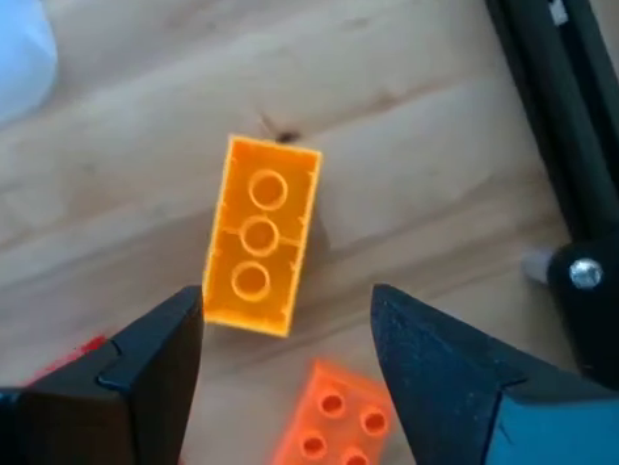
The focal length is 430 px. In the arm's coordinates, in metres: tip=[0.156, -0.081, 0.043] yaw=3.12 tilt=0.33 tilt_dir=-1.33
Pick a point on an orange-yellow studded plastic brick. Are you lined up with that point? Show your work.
Orange-yellow studded plastic brick: at (261, 237)
Where the gripper would land: (293, 279)
Error right in the picture ≈ -0.011 m
Error up in the picture ≈ 0.014 m
Picture right, in the arm's axes = (cos(yaw), sin(yaw)) = (cos(3.12), sin(3.12)) = (-1.000, 0.022)
Picture up, in the arm's axes = (-sin(yaw), cos(yaw)) = (-0.022, -1.000)
Move = error right × picture right + error up × picture up = -0.011 × (-1.000, 0.022) + 0.014 × (-0.022, -1.000) = (0.011, -0.014) m
New position = tip + move = (0.156, -0.081) + (0.011, -0.014) = (0.167, -0.095) m
Length of the move = √(0.011² + (-0.014)²) = 0.018 m
Lined up (within 0.02 m)? 0.018 < 0.02, so yes
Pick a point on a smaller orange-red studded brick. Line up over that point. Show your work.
Smaller orange-red studded brick: at (336, 410)
Where the gripper would land: (293, 279)
Error right in the picture ≈ 0.016 m
Error up in the picture ≈ -0.048 m
Picture right, in the arm's axes = (cos(yaw), sin(yaw)) = (cos(3.12), sin(3.12)) = (-1.000, 0.022)
Picture up, in the arm's axes = (-sin(yaw), cos(yaw)) = (-0.022, -1.000)
Move = error right × picture right + error up × picture up = 0.016 × (-1.000, 0.022) + (-0.048) × (-0.022, -1.000) = (-0.015, 0.048) m
New position = tip + move = (0.156, -0.081) + (-0.015, 0.048) = (0.141, -0.033) m
Length of the move = √((-0.015)² + 0.048²) = 0.050 m
Lined up before moving (within 0.02 m)? 0.050 ≥ 0.02, so no
